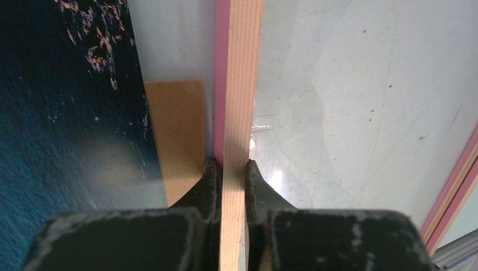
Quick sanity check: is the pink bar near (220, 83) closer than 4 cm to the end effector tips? No
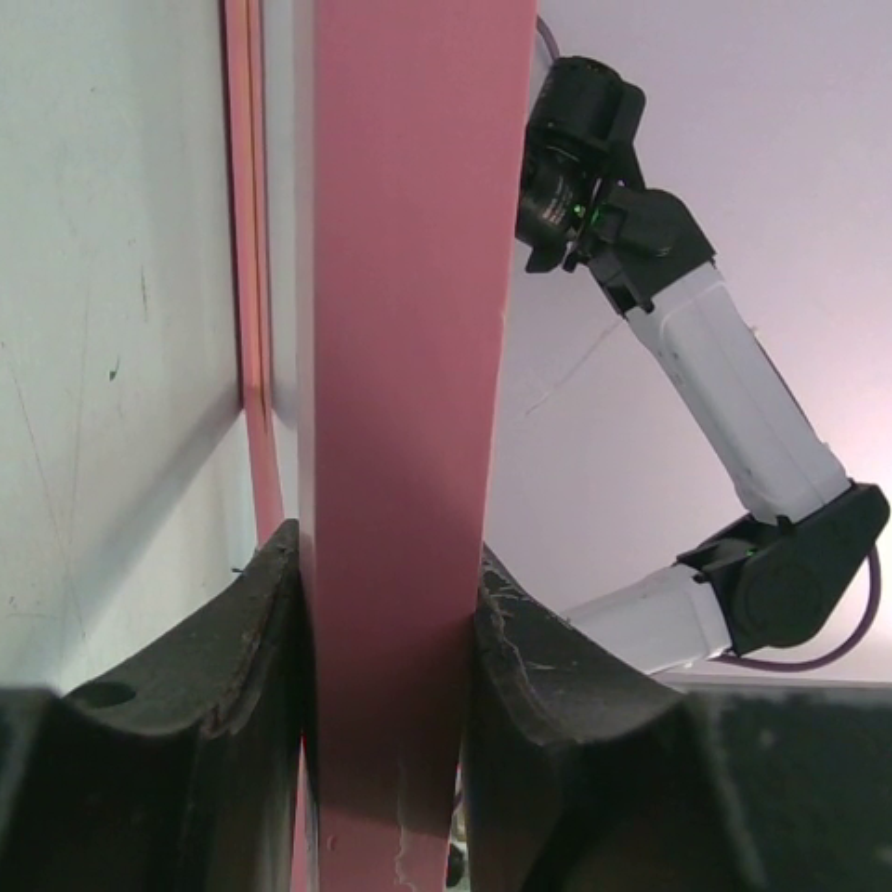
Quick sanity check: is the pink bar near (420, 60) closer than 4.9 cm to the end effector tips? No
